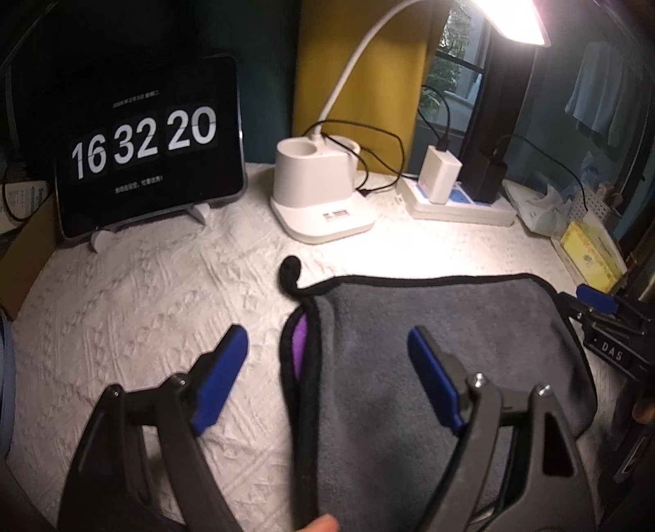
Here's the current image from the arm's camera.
The camera sees the point at (x=418, y=128) at a depth of 30.7 centimeters.
A straight line from the tablet clock near (x=152, y=146) to the purple underside near (x=302, y=343) would be 25.4 centimeters long.
From the lens, the purple underside near (x=302, y=343) is about 16.5 centimeters away.
Going straight from the point at (x=264, y=211) to the point at (x=280, y=390) covers 18.7 centimeters.
Of the point at (x=359, y=62) and the point at (x=280, y=390), the one in front from the camera's view is the point at (x=280, y=390).
The depth of the point at (x=264, y=211) is 26.5 centimeters.
The tablet clock near (x=152, y=146) is more remote from the camera than the point at (x=242, y=423) by 7.7 centimeters.
The distance from the camera to the point at (x=297, y=422) comes out to 13.0 centimeters.
